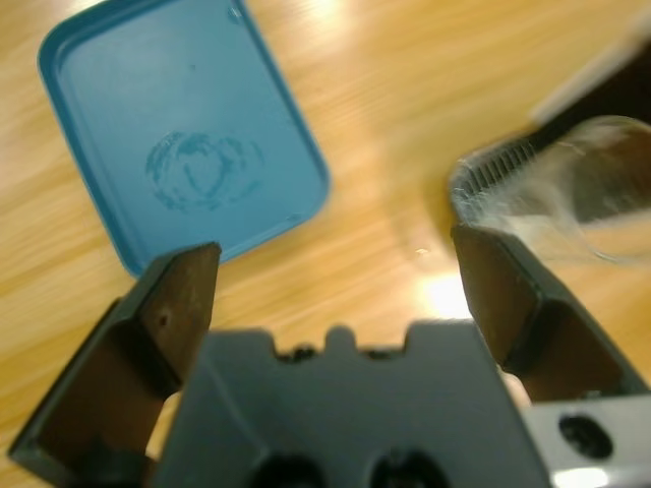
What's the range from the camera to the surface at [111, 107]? 24.0 cm
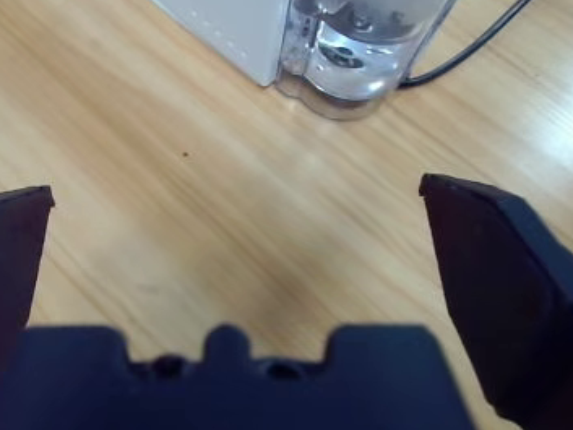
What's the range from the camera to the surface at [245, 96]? 33.3 cm
